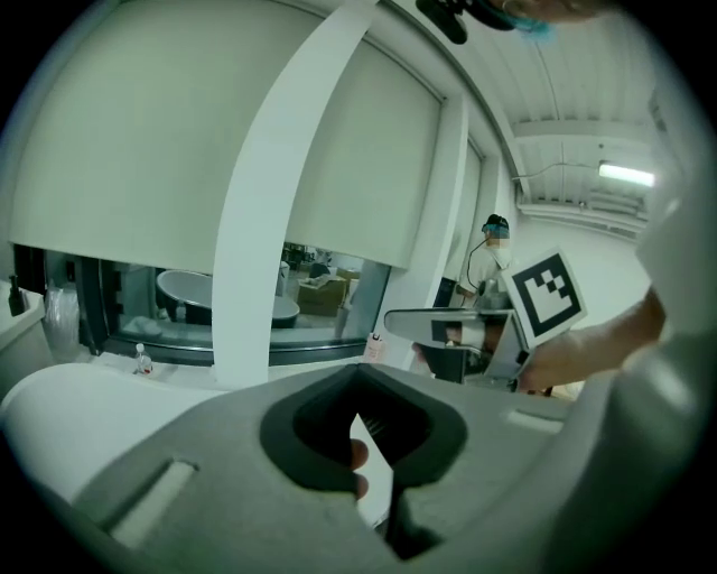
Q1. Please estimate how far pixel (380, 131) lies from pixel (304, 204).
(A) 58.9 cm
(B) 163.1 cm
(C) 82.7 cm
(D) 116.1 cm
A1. A

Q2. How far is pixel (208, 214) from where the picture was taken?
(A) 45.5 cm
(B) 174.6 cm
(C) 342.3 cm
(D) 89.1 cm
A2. A

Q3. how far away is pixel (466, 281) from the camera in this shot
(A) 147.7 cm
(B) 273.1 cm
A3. A

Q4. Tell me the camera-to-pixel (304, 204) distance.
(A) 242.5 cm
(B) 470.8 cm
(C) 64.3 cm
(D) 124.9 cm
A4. C

